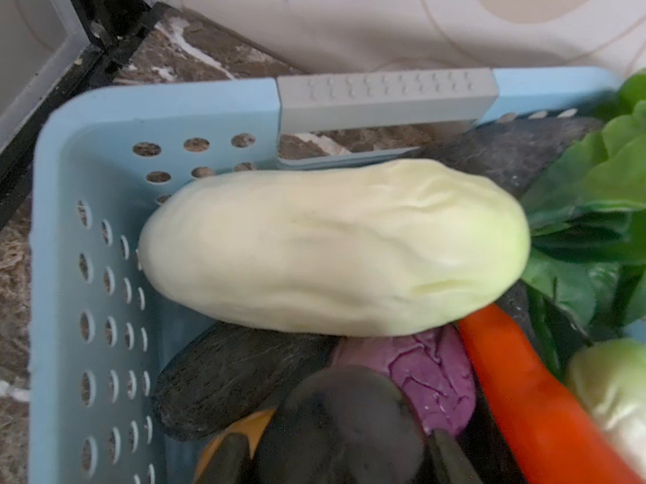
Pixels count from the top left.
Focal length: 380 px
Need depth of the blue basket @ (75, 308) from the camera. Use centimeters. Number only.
9.8
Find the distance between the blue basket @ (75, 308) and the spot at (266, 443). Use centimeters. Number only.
5.9
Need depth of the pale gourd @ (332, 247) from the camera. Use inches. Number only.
4.1
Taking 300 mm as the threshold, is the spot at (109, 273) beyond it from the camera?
no
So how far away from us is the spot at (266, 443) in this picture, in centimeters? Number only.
7.8
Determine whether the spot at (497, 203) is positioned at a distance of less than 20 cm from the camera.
yes
